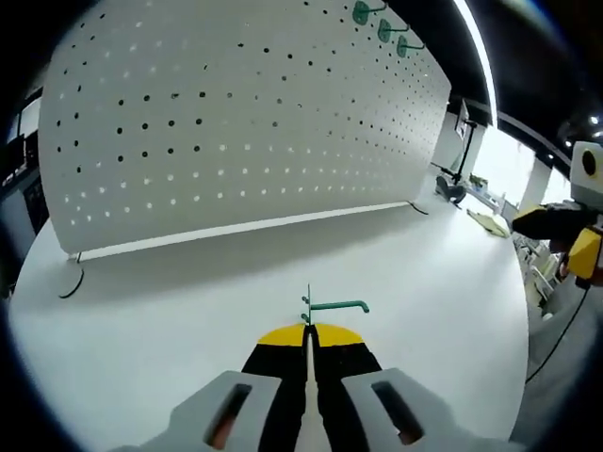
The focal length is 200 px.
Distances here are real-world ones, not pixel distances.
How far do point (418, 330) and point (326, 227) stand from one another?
18.5cm

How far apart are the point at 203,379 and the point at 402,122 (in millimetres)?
426

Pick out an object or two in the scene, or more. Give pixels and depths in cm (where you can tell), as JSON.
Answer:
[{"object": "cable", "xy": [77, 285]}, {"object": "white perforated mounting plate", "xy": [236, 122], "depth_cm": 16.0}, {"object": "green hook assembly", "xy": [325, 306]}, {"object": "white table", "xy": [424, 282], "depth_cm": 22.2}]

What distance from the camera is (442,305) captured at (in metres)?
0.190

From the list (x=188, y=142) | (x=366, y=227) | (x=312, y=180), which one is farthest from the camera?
(x=366, y=227)

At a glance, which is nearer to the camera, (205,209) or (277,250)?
(205,209)

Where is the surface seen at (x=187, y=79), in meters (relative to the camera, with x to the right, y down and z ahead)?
(-0.100, -0.127, 0.108)

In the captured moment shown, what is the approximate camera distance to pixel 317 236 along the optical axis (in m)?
0.260

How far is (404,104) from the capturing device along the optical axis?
0.871ft

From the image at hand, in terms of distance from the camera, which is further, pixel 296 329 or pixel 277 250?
pixel 277 250

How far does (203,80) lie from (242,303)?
196 mm

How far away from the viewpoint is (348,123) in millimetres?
231

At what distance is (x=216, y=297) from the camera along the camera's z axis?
0.150 m

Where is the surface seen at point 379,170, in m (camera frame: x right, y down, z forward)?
(0.130, -0.106, 0.327)

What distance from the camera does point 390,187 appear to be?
0.382m

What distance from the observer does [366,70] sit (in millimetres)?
191

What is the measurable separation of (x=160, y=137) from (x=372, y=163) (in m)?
0.299

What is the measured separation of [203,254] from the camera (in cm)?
18.6
